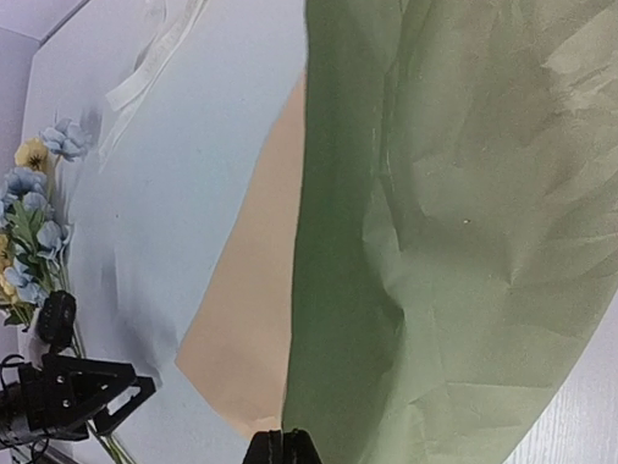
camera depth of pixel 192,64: 388 mm
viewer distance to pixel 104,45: 490 mm
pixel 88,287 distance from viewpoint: 457 mm
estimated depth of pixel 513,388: 222 mm
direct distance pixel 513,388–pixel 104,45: 596 mm
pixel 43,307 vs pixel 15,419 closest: Pixel 15,419
